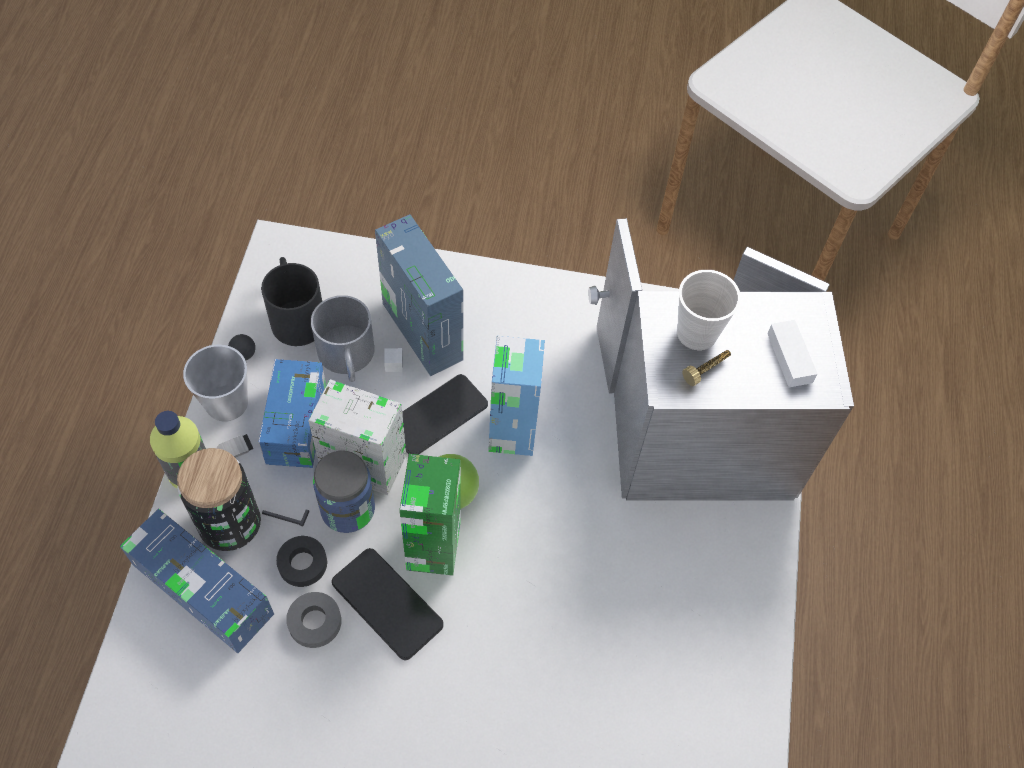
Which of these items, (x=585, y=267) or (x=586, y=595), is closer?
(x=586, y=595)

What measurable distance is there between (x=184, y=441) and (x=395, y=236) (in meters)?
0.400

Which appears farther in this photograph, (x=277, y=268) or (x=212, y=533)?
(x=277, y=268)

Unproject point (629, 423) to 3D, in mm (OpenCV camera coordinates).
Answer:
(158, 53, 1535)

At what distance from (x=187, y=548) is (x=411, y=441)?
0.344 m

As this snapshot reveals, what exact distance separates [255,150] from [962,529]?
1.772m

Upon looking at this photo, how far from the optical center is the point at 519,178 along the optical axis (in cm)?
267.3

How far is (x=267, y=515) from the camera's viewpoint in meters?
1.571

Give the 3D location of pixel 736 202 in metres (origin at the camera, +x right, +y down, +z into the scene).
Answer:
(0.525, -0.425, 2.662)

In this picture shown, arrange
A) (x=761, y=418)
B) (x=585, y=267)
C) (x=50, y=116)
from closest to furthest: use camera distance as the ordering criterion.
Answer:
(x=761, y=418), (x=585, y=267), (x=50, y=116)

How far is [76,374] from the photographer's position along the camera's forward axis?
7.754 feet

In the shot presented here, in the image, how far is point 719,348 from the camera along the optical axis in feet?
4.663

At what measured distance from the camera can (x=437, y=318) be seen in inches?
61.96

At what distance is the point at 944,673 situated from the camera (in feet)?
6.937

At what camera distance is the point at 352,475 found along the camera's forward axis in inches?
58.42

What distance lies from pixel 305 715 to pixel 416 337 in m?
0.550

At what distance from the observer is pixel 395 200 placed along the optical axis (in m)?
2.626
